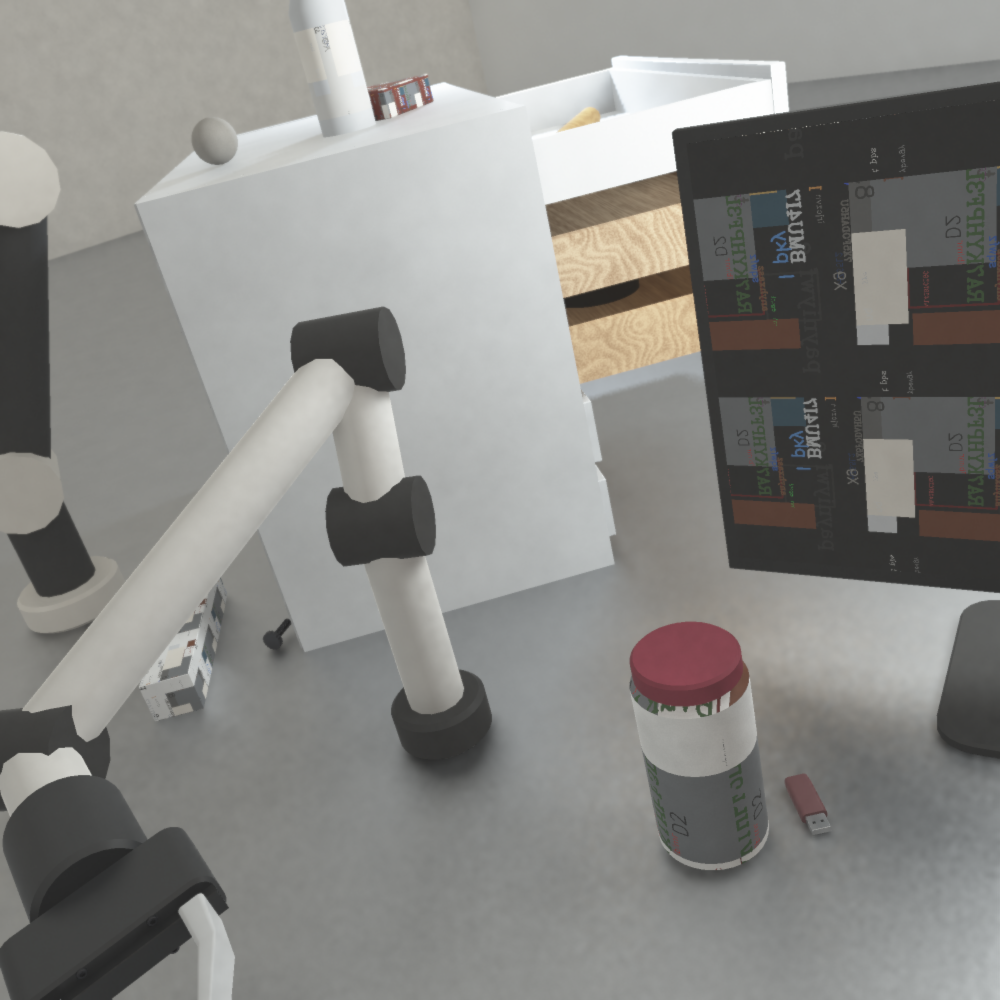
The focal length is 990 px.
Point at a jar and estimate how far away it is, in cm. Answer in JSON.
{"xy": [699, 744], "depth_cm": 56.1}
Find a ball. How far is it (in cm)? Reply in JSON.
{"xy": [214, 140], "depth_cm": 87.4}
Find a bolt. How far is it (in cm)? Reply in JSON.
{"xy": [275, 636], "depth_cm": 94.3}
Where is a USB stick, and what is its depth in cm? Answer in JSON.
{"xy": [807, 803], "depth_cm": 63.2}
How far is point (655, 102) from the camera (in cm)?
109.7
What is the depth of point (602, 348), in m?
0.890
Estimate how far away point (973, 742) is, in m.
0.646
